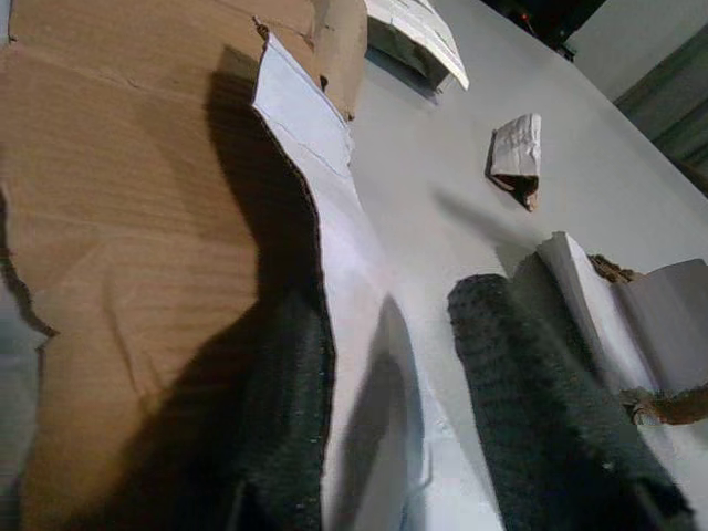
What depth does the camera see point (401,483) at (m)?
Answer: 0.090 m
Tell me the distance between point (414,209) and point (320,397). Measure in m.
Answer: 0.124 m
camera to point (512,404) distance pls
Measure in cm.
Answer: 7.0 cm
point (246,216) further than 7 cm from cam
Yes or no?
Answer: Yes
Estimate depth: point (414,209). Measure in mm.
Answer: 183 mm
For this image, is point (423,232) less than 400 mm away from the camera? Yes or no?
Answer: Yes
